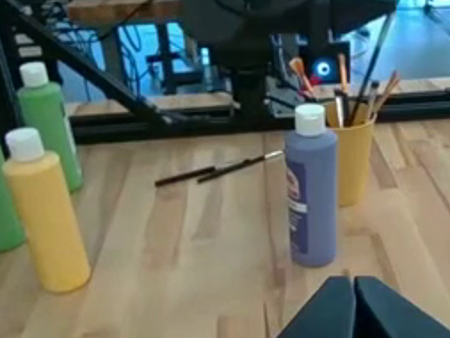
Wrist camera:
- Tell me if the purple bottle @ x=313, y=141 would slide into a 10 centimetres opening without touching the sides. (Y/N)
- Y
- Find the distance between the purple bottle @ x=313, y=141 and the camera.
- ~52.9 centimetres
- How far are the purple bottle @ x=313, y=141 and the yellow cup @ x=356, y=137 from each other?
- ~12.3 centimetres
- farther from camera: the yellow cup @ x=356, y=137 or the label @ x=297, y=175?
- The yellow cup
